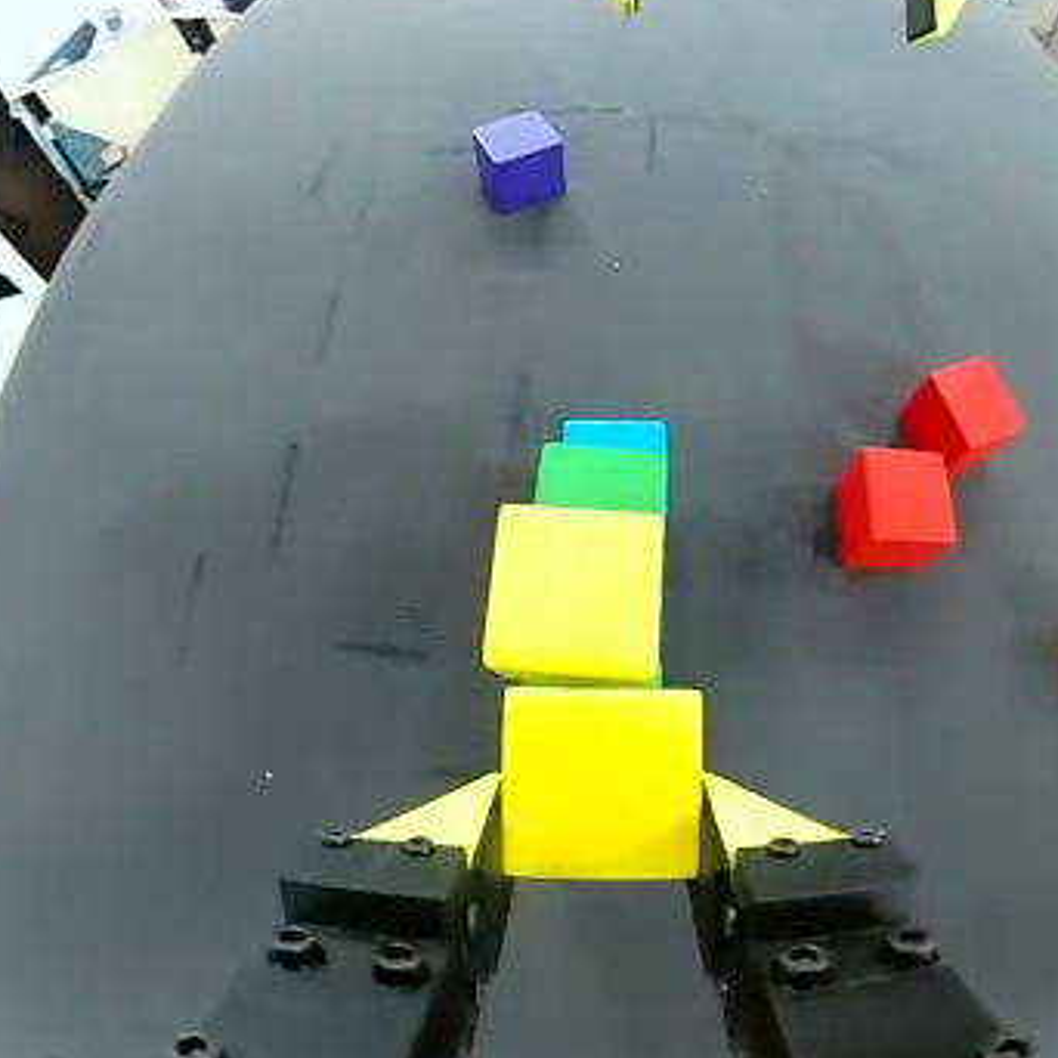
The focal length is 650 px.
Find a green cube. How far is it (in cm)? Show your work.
Pixel: (607, 477)
Edge pixels: (540, 473), (667, 483)
Size in pixels = √((667 - 540)² + (483 - 473)²) = 127 px
True size ≈ 3.0 cm
Depth = focal length · true size / size in pixels = 650 · 3.0 / 127 = 15.4 cm
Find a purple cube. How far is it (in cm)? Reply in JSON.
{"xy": [518, 150], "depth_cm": 22.9}
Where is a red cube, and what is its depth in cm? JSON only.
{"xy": [963, 412], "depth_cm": 19.1}
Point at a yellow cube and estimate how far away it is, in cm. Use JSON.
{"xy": [601, 762], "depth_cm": 10.0}
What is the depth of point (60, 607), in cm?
20.2
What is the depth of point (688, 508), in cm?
21.4
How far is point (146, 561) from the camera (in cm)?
20.8
